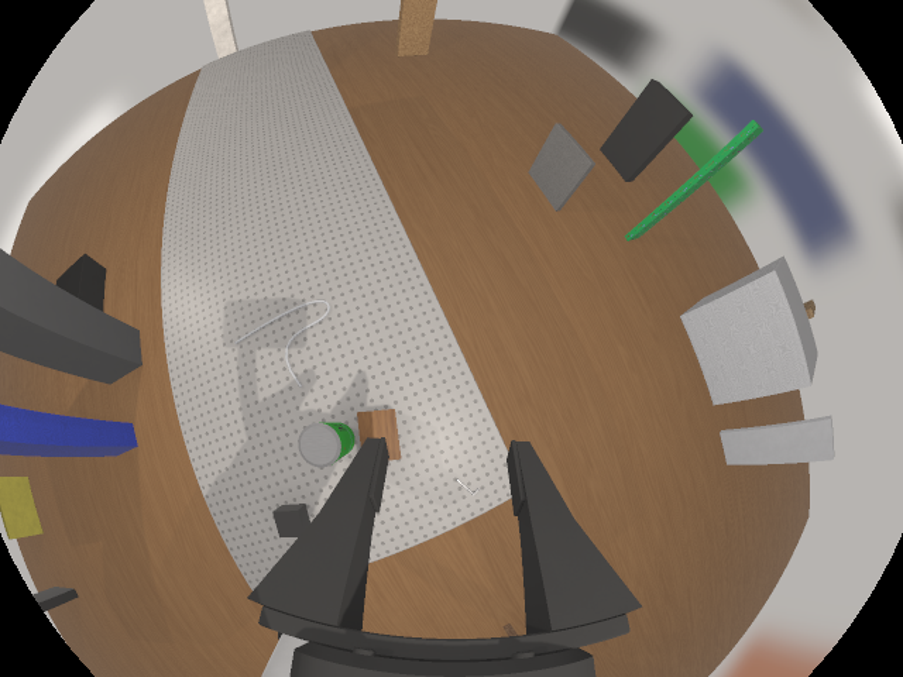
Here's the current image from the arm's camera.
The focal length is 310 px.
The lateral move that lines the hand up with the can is 14.4 cm to the left.
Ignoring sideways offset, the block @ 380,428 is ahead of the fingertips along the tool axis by 20.9 cm.
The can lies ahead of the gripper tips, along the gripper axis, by 13.3 cm.
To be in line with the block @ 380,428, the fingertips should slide 10.0 cm to the left.
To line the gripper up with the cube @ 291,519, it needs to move 23.5 cm to the left.
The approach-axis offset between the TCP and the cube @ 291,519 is 8.6 cm.
